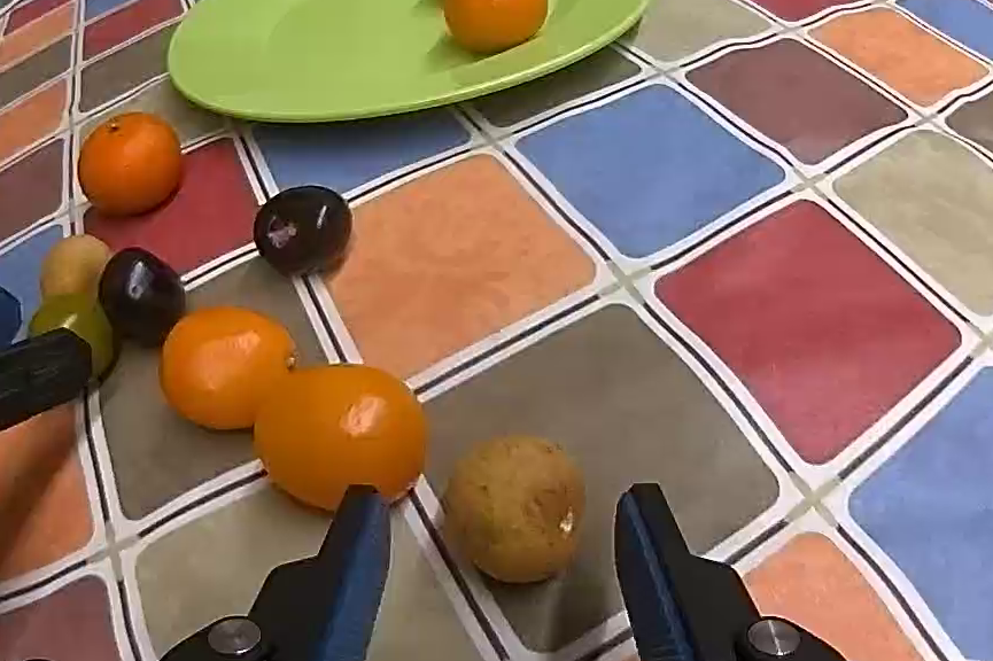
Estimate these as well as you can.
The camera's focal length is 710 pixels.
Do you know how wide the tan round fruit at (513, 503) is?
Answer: About 2.7 cm
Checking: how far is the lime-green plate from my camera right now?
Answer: About 29.7 cm
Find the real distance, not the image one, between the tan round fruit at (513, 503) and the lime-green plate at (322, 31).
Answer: About 24.9 cm
